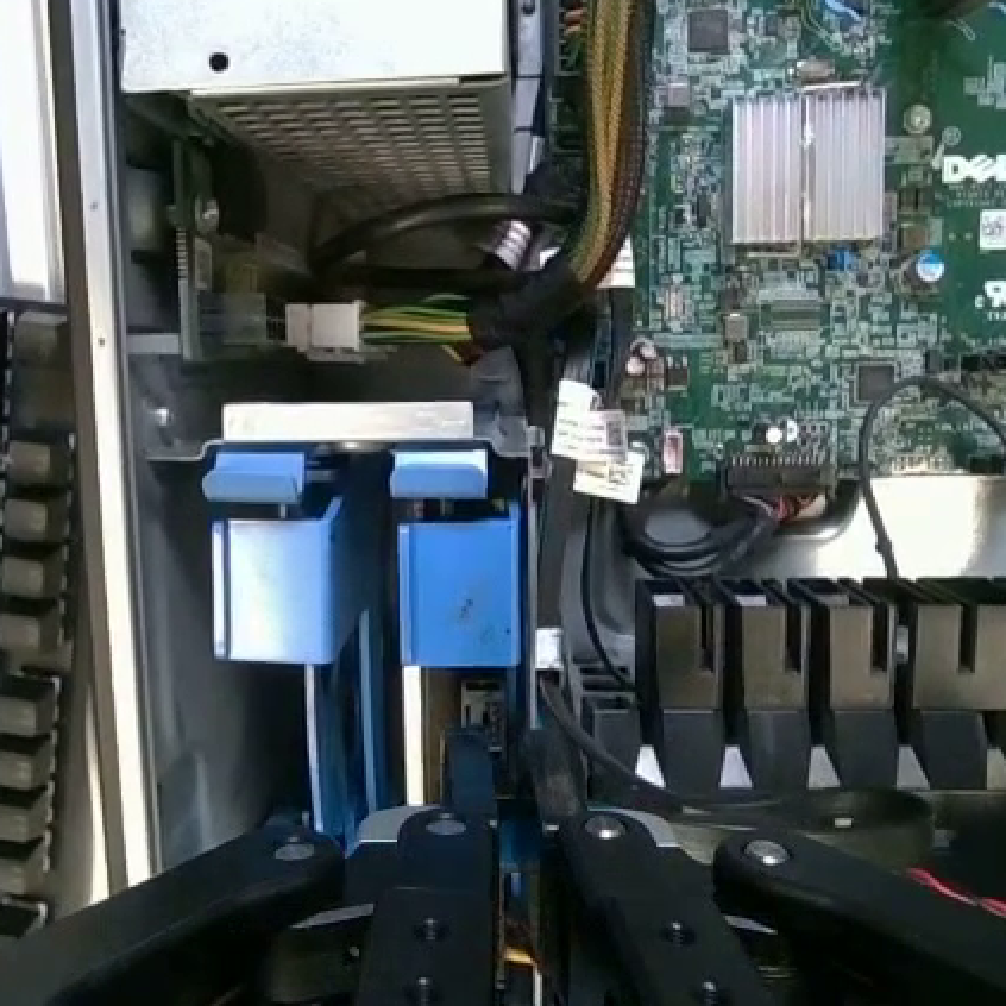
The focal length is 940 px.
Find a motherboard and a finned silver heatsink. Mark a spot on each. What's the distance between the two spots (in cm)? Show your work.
Motherboard: at (871, 215), depth ≈ 27.5 cm
Finned silver heatsink: at (807, 151), depth ≈ 27.6 cm
Gap in the image plane ≈ 2.7 cm
Depth gap = 27.6 − 27.5 = 0.1 cm
Distance = √(gap in the image plane² + depth gap²) = √(2.7² + 0.1²) = 2.7 cm
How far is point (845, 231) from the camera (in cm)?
27.7
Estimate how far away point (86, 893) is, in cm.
35.5
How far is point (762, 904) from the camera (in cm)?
9.4
